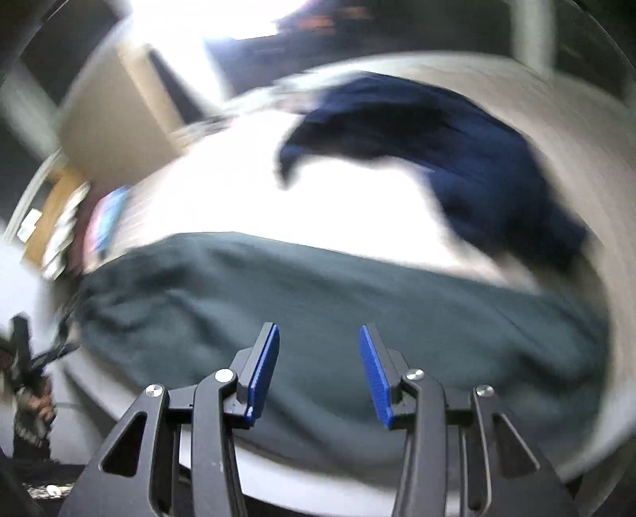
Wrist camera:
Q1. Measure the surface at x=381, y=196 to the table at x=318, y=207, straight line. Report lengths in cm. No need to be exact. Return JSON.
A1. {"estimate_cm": 8}

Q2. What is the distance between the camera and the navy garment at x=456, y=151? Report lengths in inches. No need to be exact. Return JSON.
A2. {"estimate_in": 9}

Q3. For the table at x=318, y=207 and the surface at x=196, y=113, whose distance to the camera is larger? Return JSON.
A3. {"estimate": "surface at x=196, y=113"}

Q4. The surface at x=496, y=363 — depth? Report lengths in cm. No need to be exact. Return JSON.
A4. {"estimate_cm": 16}

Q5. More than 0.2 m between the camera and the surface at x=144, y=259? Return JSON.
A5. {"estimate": true}

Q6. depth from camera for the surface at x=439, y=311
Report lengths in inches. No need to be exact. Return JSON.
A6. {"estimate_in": 8}

